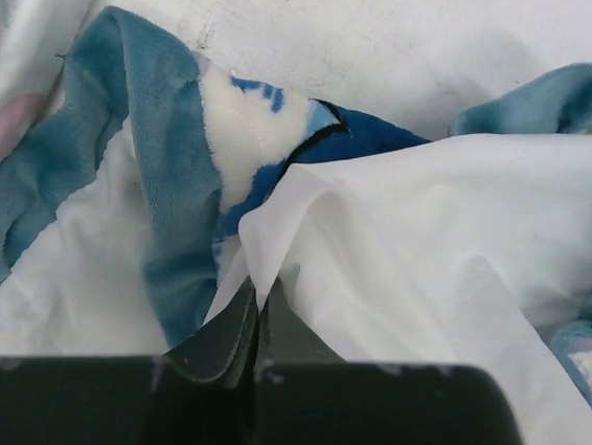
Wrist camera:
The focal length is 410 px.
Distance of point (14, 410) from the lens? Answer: 2.9 centimetres.
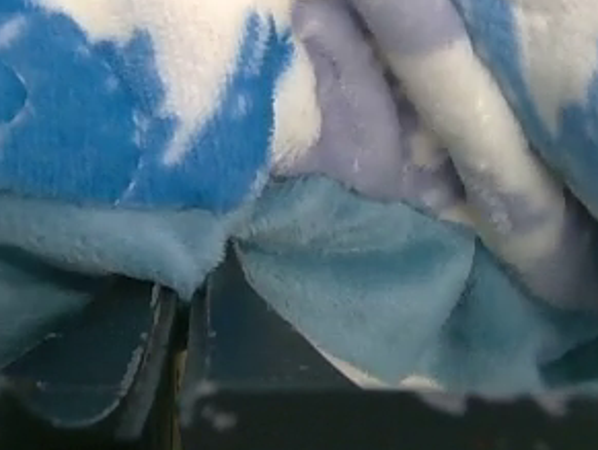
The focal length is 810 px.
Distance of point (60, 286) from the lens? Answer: 10.9 centimetres.
